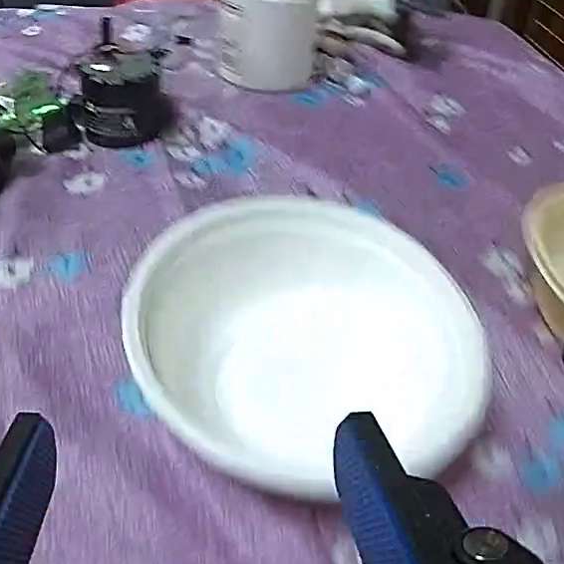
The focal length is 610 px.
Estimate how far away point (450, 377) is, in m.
0.237
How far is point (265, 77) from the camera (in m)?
0.492
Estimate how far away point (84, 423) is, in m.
0.261
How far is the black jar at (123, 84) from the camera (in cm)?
43.5
